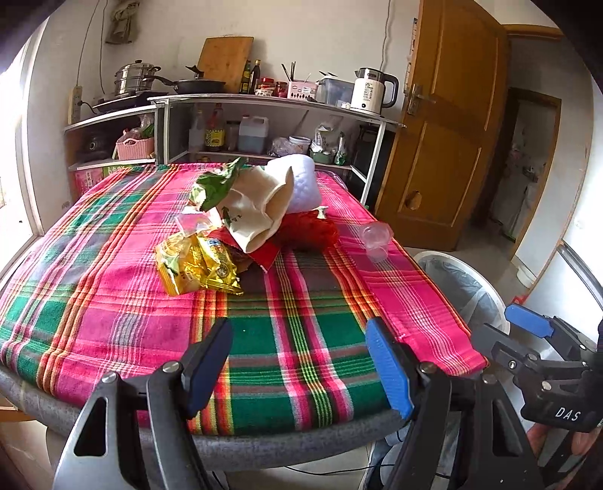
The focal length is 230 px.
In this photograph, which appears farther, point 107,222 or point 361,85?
point 361,85

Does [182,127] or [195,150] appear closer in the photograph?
[182,127]

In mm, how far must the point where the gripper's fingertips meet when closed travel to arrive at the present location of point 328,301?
91

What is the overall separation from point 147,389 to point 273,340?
0.123 m

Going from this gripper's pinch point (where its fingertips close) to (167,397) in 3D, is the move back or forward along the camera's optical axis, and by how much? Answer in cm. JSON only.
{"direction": "back", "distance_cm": 7.7}

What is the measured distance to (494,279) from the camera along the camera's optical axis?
1336mm

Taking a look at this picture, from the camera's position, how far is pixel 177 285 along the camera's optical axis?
17.3cm

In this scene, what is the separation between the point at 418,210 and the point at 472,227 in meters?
1.591

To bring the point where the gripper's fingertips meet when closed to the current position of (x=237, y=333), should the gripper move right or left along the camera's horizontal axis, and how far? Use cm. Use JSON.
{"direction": "left", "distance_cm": 4.7}

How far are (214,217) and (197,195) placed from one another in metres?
0.063

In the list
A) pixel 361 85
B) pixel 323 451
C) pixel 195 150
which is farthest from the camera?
pixel 195 150

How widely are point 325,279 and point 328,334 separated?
0.222 feet

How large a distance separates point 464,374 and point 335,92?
1.278 metres

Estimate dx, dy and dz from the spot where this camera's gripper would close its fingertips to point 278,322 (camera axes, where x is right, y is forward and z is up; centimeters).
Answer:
(-1.6, 5.8, -1.8)

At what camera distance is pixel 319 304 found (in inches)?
8.34

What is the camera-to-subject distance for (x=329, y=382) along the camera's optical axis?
0.145 metres

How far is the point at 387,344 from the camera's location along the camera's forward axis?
0.088 metres

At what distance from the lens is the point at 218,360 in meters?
0.087

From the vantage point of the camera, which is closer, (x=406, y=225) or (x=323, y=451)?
(x=323, y=451)

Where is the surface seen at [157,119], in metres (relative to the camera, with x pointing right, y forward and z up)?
(-0.630, 0.760, 0.627)

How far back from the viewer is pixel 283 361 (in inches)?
6.22

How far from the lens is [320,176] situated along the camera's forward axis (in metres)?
0.568

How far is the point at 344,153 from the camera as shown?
1245 millimetres

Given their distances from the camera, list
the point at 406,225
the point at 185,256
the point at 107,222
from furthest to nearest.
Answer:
1. the point at 406,225
2. the point at 107,222
3. the point at 185,256

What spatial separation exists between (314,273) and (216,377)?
175 mm

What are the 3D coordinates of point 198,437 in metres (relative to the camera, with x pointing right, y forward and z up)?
(-0.061, 0.100, -0.108)

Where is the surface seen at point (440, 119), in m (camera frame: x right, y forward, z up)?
(0.781, 0.923, 0.766)
